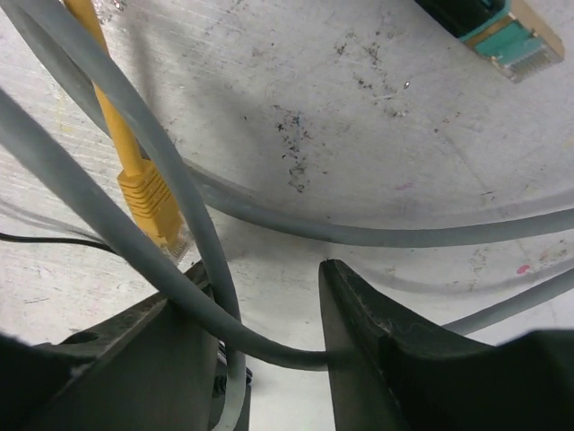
Ranking point <183, 41> and point <375, 242> by distance from the camera, which comes out farther? Use a full sentence. -> Comparing point <375, 242> and point <183, 41>, the more distant object is point <375, 242>.
State how much farther from the camera point <301, 383> is than point <11, 188>. Use a full sentence. -> The depth of point <301, 383> exceeds that of point <11, 188> by 9.1 centimeters.
Camera-to-point <217, 56> range? Use a full sentence. -> Seen from the camera, point <217, 56> lies at a depth of 10.4 centimeters.
Depth of point <56, 293> from the viewer? Use a full sentence. -> The camera depth at point <56, 293> is 17.2 centimeters.
Give me the depth of point <283, 171>. Use a full sentence. -> The camera depth at point <283, 171> is 12.9 centimeters.
